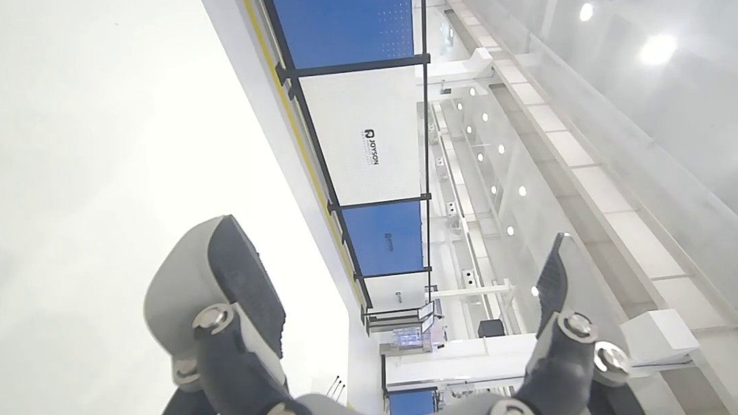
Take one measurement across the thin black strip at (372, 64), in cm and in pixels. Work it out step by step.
Physical size ≈ 100.8 cm
Edges: (285, 74), (430, 58)
Apparent size = √((430 − 285)² + (74 − 58)²) = 146 px
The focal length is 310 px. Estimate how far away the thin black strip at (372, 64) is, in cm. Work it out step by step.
Distance = focal length × physical size / apparent size = 310 × 100.8 / 146 = 214.0 cm
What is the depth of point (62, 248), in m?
0.18
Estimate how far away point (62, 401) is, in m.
0.17
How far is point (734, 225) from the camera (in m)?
2.72
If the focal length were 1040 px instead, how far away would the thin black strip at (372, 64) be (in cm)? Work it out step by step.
Distance = focal length × physical size / apparent size = 1040 × 100.8 / 146 = 718.0 cm
